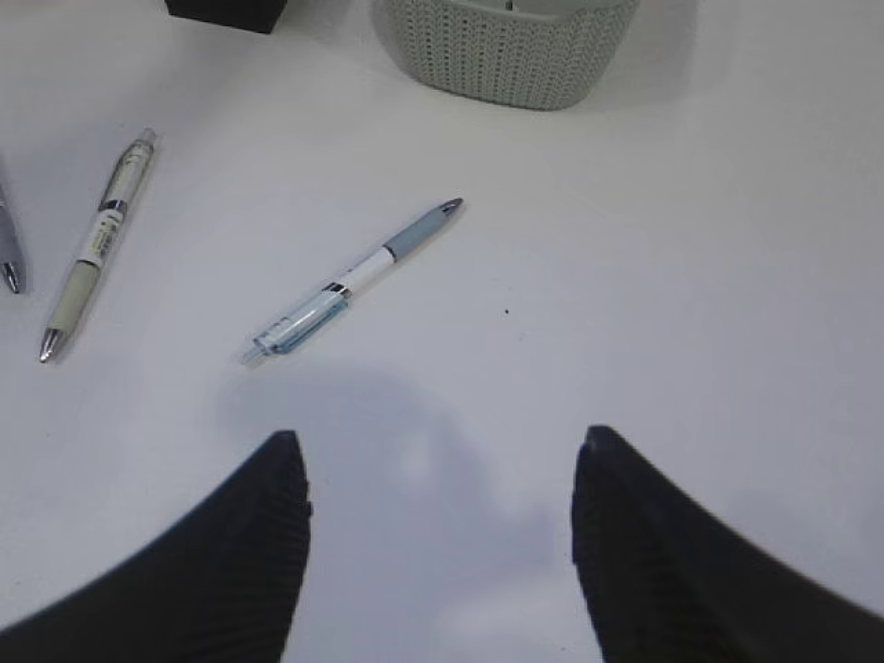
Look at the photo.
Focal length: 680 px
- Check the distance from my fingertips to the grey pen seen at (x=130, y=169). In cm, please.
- about 32.7 cm
